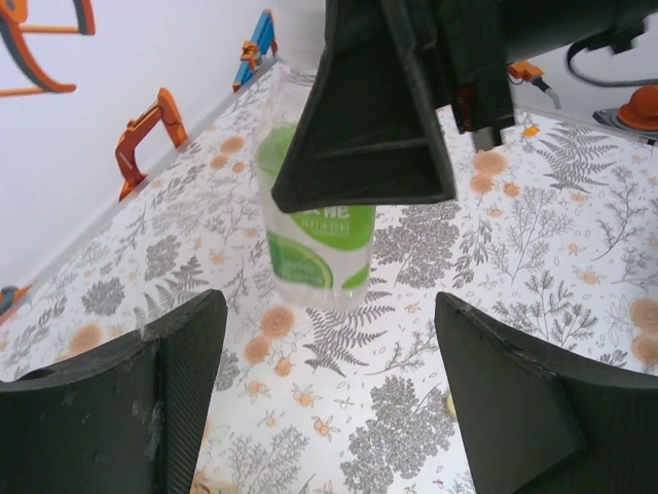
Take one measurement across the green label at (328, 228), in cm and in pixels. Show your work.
Physical size: about 3.6 cm
Opposite edges: (301, 228), (373, 228)
Size in the image = 373 - 301 = 72 px
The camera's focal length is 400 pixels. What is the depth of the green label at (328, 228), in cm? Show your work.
Depth = focal length * physical size / size in the image = 400 * 3.6 / 72 = 20.0 cm
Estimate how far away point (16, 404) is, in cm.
5.7
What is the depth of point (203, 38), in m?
0.674
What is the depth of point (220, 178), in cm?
62.9
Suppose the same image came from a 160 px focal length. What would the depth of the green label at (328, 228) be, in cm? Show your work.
Depth = focal length * physical size / size in the image = 160 * 3.6 / 72 = 8.0 cm
